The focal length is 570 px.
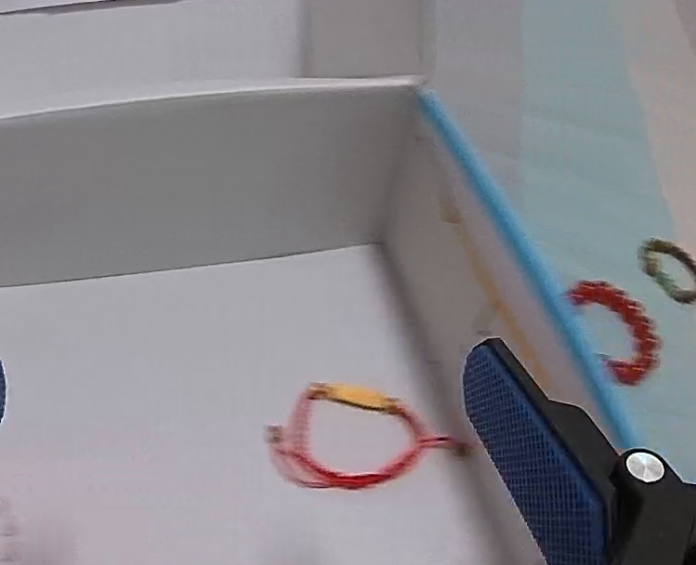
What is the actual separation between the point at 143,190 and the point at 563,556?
0.260 meters

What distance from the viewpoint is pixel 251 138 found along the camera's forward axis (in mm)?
276

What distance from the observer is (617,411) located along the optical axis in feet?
0.598

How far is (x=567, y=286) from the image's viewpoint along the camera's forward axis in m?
0.370

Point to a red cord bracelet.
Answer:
(362,437)

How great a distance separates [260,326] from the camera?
0.318m

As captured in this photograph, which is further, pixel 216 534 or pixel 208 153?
pixel 208 153

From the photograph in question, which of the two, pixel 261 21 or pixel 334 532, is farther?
pixel 261 21

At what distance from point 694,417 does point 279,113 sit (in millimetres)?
321

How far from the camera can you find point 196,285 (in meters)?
0.328

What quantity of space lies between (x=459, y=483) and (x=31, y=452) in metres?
0.215

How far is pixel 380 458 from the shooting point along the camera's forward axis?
28.1 centimetres

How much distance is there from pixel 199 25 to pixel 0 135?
0.863 feet

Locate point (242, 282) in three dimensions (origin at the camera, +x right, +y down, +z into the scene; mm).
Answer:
(-62, 0, 334)

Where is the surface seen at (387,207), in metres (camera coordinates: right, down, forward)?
(0.024, -0.044, 0.344)

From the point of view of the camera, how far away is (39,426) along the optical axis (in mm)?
257

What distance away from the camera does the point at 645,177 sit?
47.2 cm
